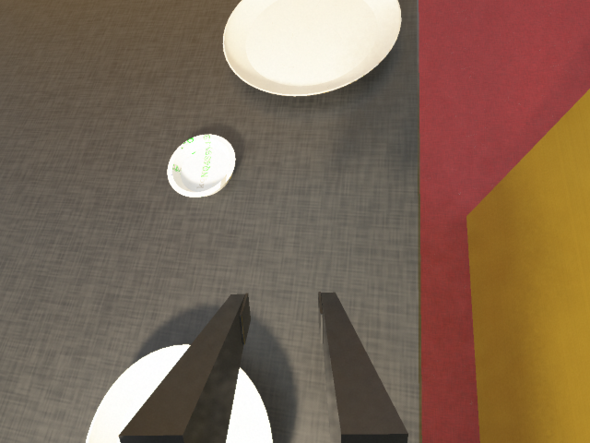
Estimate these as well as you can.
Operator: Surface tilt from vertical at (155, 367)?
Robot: 37 deg
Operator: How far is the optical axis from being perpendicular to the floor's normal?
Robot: 67 deg
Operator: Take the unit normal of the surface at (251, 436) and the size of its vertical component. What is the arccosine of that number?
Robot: 0 deg
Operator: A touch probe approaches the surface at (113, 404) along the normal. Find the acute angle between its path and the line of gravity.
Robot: 58 deg
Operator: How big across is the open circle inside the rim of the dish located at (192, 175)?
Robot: 5 cm
